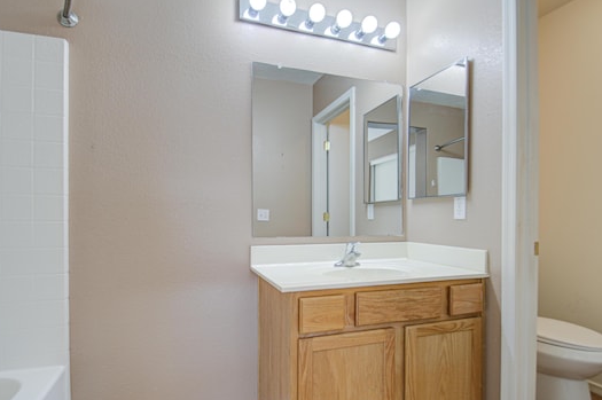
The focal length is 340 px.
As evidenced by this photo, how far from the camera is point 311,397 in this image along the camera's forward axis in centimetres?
123

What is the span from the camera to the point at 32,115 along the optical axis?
54.1 inches

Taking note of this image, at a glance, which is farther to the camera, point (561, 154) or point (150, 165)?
point (561, 154)

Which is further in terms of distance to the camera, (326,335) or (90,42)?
(90,42)

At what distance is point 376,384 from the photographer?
1.33 m

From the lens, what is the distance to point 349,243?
5.98 ft

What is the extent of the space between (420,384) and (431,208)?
2.96ft

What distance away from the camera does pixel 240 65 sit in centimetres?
174

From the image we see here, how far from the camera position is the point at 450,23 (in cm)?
178

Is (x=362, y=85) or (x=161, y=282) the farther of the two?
(x=362, y=85)

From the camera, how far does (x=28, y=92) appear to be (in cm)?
137

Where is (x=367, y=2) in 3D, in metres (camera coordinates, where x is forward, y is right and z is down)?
(2.02, 0.38, -1.14)

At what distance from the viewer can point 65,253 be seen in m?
1.40

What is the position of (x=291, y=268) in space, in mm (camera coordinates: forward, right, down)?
(1673, -48, 346)

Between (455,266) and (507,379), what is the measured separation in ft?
1.71

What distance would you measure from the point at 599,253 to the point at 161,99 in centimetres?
264

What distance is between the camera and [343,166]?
1.92m

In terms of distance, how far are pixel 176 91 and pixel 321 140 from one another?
78 centimetres

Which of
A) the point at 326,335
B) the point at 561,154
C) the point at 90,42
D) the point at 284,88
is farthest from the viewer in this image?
the point at 561,154

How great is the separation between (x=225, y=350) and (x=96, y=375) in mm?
564

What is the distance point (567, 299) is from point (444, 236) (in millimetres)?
1200

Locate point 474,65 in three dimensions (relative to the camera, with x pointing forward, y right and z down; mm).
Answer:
(1638, 816, -631)

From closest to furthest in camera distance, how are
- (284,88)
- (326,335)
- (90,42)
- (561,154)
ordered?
(326,335)
(90,42)
(284,88)
(561,154)
